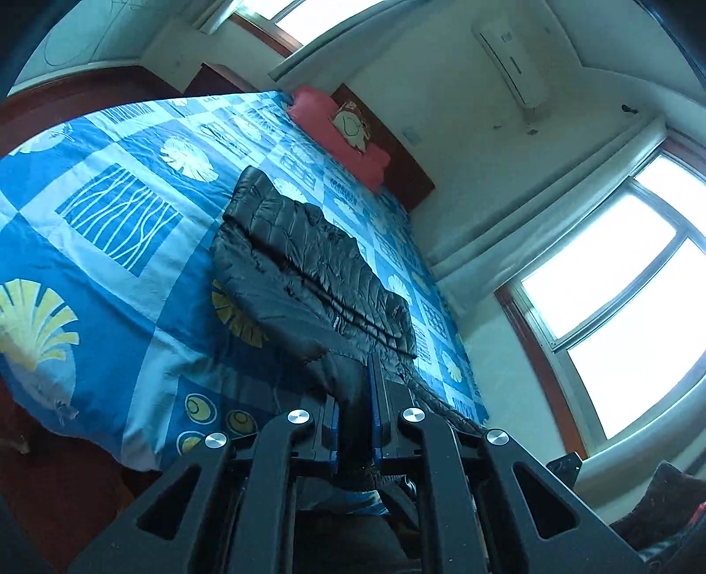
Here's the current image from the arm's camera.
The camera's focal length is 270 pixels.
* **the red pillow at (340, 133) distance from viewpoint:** 146 cm.
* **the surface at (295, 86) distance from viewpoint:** 143 cm.
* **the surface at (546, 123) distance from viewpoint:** 146 cm.
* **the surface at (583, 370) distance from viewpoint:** 79 cm.
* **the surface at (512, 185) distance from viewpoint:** 133 cm.
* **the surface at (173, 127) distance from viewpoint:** 39 cm.
